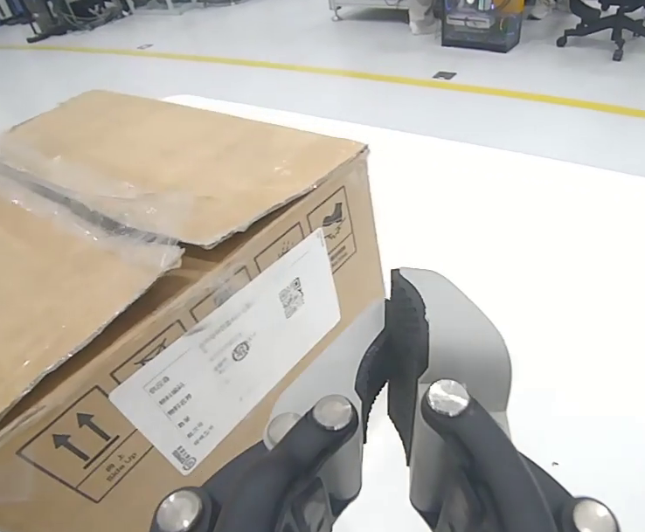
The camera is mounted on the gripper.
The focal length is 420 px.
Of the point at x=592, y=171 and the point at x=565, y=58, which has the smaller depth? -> point at x=592, y=171
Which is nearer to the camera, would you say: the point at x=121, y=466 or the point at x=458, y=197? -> point at x=121, y=466
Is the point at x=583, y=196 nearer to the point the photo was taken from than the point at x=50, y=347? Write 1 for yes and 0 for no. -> 0
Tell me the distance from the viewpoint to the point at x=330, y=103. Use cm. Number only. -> 235.8
